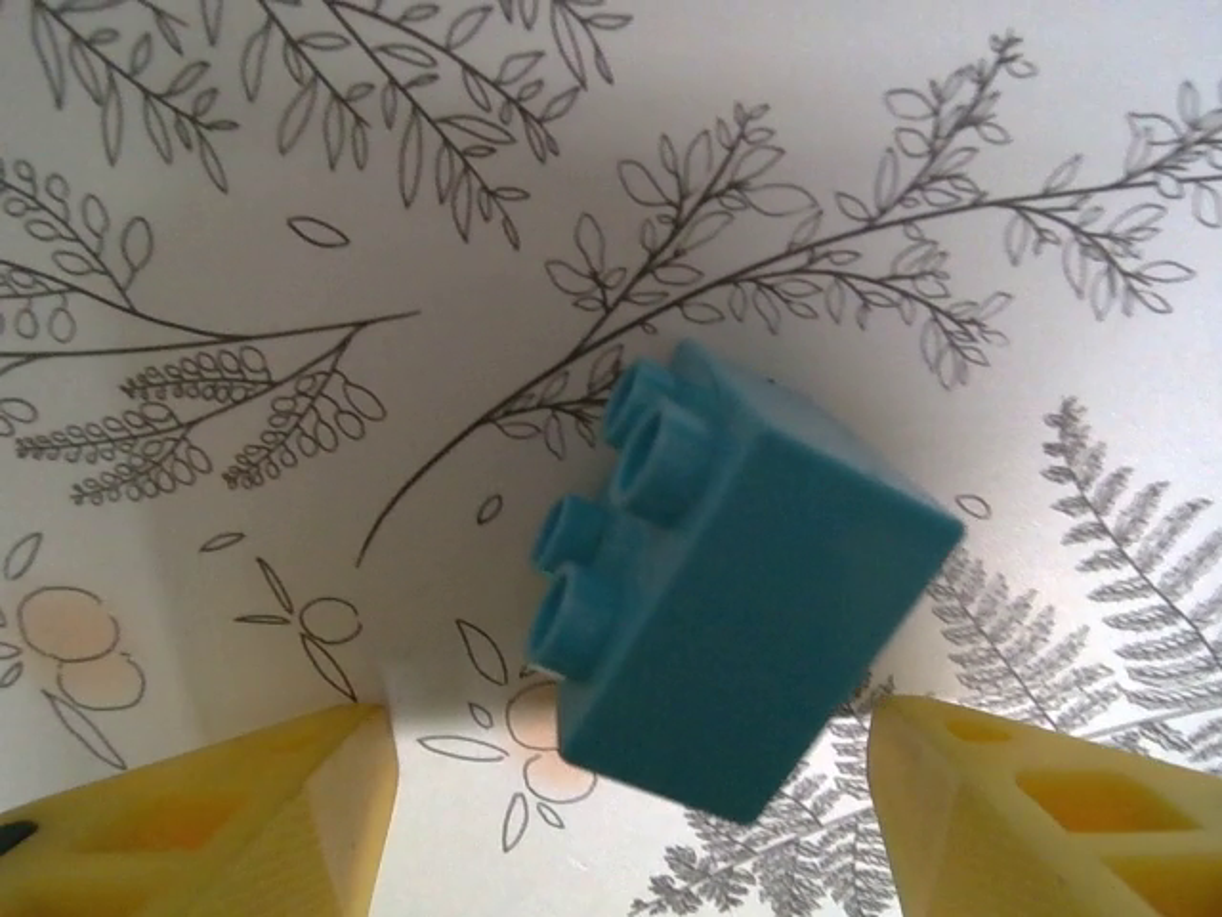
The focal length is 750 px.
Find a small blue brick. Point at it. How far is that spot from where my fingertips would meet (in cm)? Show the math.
Where the fingertips would meet: pixel (631, 732), depth ≈ 9.4 cm
Small blue brick: pixel (749, 558), depth ≈ 5.4 cm
Forward = object depth − fingertip depth = 5.4 − 9.4 = -4.0 cm
Right of the fingertips ≈ 0.8 cm
Down from the fingertips ≈ -2.7 cm
Distance = √(forward² + right² + down²) = √((-4.0)² + 0.8² + (-2.7)²) = 4.9 cm
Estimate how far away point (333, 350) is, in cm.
7.7
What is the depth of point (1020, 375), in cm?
8.5
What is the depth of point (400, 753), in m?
0.095
